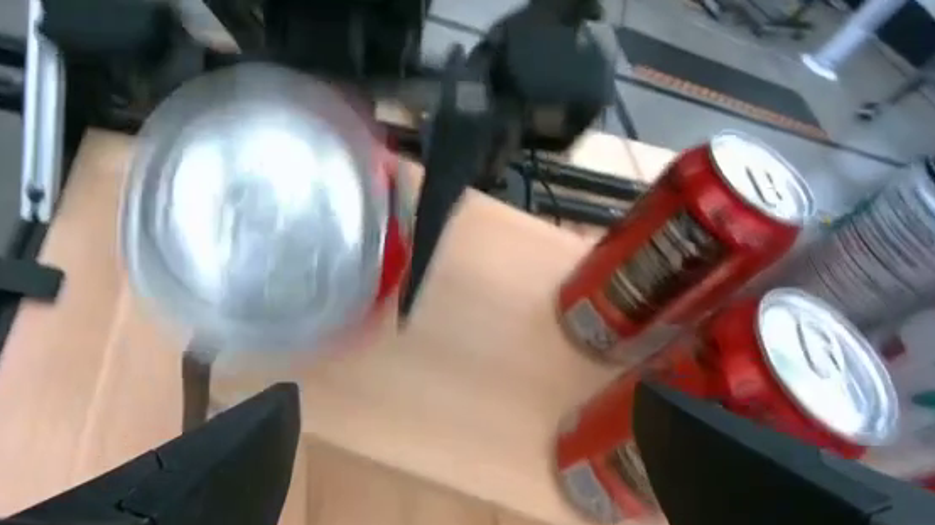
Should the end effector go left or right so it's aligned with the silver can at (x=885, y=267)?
Relative to my fingers, the silver can at (x=885, y=267) is on my right.
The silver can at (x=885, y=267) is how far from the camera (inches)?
The camera is separated from the silver can at (x=885, y=267) by 8.9 in.
